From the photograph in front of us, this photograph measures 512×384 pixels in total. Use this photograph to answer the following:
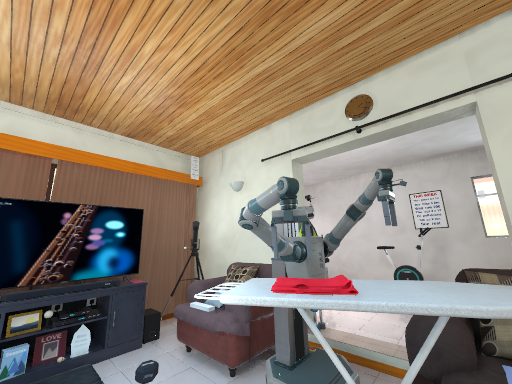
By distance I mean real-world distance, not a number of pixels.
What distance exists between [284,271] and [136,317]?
73.16 inches

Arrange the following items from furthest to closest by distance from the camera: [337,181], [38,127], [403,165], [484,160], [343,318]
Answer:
[337,181], [403,165], [484,160], [343,318], [38,127]

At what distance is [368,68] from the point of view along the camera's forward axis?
2.081m

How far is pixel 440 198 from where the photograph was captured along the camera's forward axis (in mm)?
4365

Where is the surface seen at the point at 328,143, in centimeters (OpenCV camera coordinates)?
(78.0, -52.2, 239.5)

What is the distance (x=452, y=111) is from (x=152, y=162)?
141.98 inches

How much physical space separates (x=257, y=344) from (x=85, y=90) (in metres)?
2.927

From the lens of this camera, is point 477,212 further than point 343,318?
Yes

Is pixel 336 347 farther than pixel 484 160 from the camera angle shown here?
No

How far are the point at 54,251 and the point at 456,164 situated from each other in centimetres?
626.7

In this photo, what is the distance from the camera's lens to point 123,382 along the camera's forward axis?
1762 mm

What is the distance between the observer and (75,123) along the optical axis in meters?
2.807

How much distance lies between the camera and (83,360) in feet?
6.549

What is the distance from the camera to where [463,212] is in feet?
13.529

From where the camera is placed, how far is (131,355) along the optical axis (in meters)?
2.191

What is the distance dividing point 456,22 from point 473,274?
1796 millimetres

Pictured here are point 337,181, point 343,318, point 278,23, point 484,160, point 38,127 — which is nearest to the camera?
point 278,23

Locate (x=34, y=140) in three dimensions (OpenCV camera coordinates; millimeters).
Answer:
(-2370, -551, 2381)

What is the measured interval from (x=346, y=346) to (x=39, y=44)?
11.687 ft

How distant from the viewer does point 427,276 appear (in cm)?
434.3

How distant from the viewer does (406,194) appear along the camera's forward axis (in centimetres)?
476.8

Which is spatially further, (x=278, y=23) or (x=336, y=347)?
(x=336, y=347)

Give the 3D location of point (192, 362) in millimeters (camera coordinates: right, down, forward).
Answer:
(-578, 1552, 2025)
